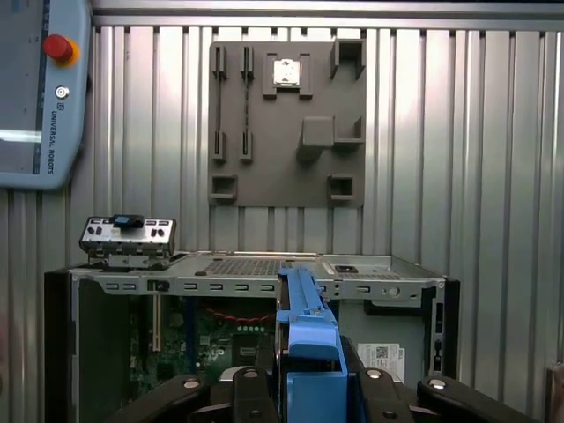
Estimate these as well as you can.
At what distance from the camera does the point at (134, 315) appear in inches? Digits only.

17.9

Depth to the point at (266, 266), please. I need it in inches. Digits only.

14.2

What's the camera depth reading for the point at (360, 256) in inches? Digits only.

18.0

The point at (417, 220) is less than 9 in from camera, true? Yes or no?

No.

In this picture, how far from the camera is the point at (19, 227) in inches? Digits only.

18.5

From where this photo was taken, how far away is the point at (383, 233) in inches? Digits only.

18.3

Tell me the distance from the viewpoint to the point at (507, 267). I need it in inches. Digits only.

18.2

